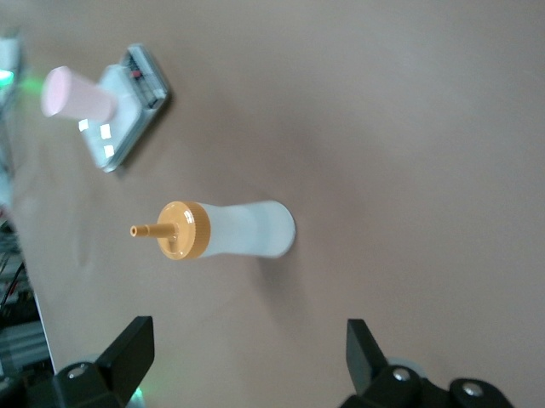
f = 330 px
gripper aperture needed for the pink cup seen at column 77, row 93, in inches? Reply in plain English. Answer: The span of the pink cup seen at column 77, row 93 from edge to edge is 2.7 in.
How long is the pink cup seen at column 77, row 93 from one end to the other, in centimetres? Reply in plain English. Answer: Based on the photo, the length of the pink cup seen at column 77, row 93 is estimated at 11.4 cm.
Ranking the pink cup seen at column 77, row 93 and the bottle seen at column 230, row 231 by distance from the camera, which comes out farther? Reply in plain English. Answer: Of the pair the pink cup seen at column 77, row 93 and the bottle seen at column 230, row 231, the one farther out is the pink cup.
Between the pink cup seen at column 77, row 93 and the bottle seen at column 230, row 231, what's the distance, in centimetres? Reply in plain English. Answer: Measured point to point, the pink cup seen at column 77, row 93 and the bottle seen at column 230, row 231 are 38.7 cm apart.
